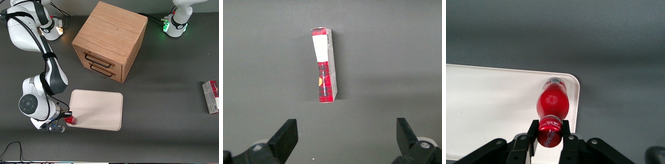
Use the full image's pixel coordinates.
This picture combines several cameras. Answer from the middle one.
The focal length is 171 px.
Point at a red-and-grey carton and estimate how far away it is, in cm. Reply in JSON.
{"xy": [324, 64], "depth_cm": 46.5}
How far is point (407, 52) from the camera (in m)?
0.527
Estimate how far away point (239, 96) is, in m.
0.552
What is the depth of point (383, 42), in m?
0.521
